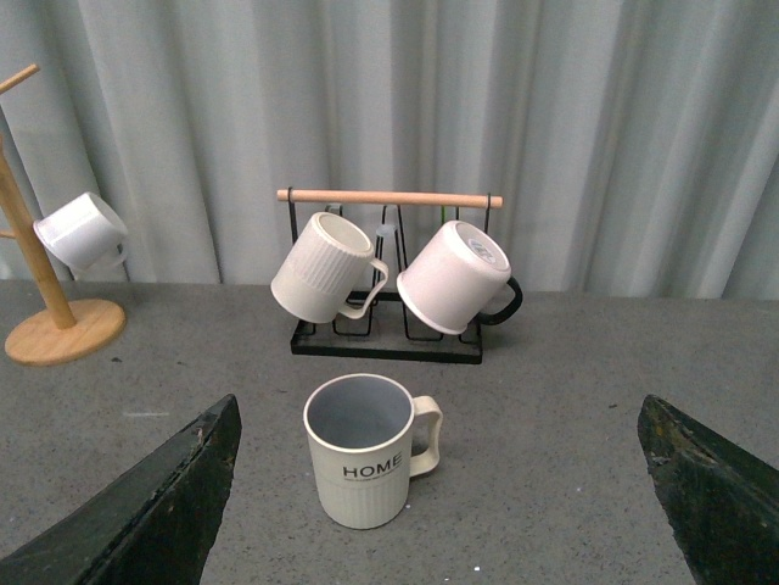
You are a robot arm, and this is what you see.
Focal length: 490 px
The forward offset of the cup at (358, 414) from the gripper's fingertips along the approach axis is 9.4 in.
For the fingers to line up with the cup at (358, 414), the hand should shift 1.4 in to the left.
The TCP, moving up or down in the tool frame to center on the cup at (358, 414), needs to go 9.0 in down.
